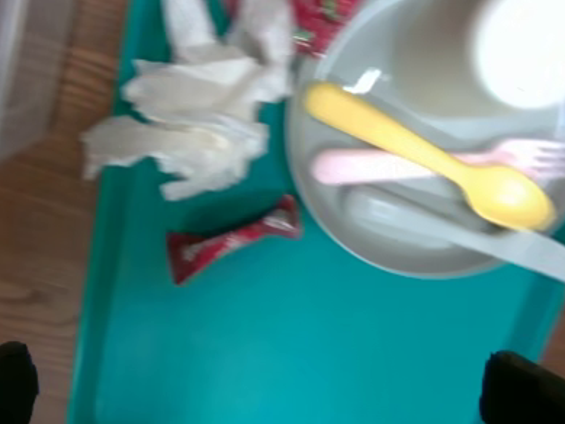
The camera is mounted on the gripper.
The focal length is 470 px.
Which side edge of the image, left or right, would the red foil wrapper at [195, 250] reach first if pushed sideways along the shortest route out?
Left.

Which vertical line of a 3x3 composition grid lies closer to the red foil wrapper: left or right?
Left.

